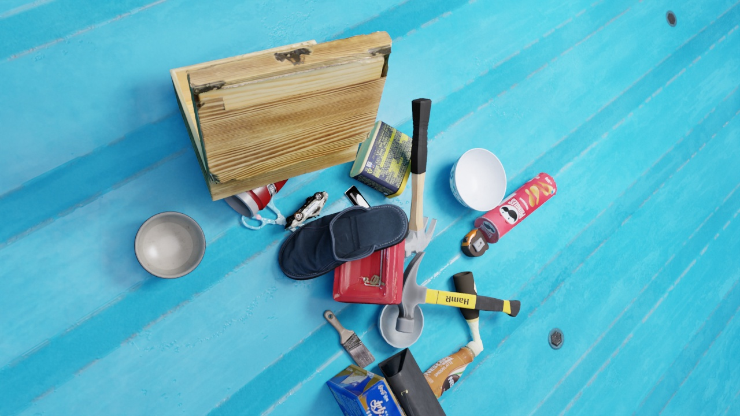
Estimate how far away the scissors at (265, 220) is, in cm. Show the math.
Edges: (245, 227), (279, 209)
Actual size parallel to the image plane ~ 7.6 cm
Apparent size = sqrt((279 - 245)**2 + (227 - 209)**2) = 38 px
Focal length ~ 530 px
Depth = focal length * actual size / apparent size = 530 * 7.6 / 38 = 106.0 cm
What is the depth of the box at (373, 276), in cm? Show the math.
Edges: (334, 272), (403, 272)
Actual size parallel to the image plane ~ 13.8 cm
Apparent size = 403 - 334 = 69 px
Depth = focal length * actual size / apparent size = 530 * 13.8 / 69 = 106.0 cm
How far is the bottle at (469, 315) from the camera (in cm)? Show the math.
Edges: (461, 271), (478, 355)
Actual size parallel to the image plane ~ 19.4 cm
Apparent size = sqrt((478 - 461)**2 + (355 - 271)**2) = 86 px
Depth = focal length * actual size / apparent size = 530 * 19.4 / 86 = 119.6 cm
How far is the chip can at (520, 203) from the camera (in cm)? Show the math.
Edges: (482, 233), (551, 176)
Actual size parallel to the image plane ~ 21.8 cm
Apparent size = sqrt((551 - 482)**2 + (233 - 176)**2) = 89 px
Depth = focal length * actual size / apparent size = 530 * 21.8 / 89 = 129.8 cm
